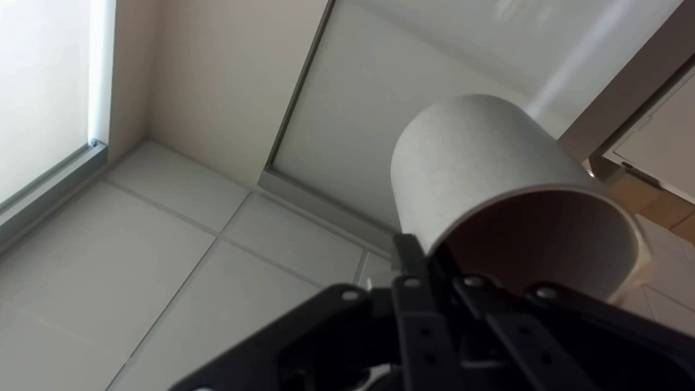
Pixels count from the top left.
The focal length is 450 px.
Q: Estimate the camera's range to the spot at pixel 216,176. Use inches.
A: It's roughly 67.5 inches from the lens.
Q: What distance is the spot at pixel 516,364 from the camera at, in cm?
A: 8.8 centimetres or so.
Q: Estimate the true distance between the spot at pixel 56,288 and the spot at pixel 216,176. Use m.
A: Just about 0.671 metres.
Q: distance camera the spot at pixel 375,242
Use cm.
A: I'd say 176.2 centimetres.
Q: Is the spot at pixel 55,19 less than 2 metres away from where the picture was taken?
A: yes
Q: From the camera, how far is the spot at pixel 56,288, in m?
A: The depth is 1.208 metres.
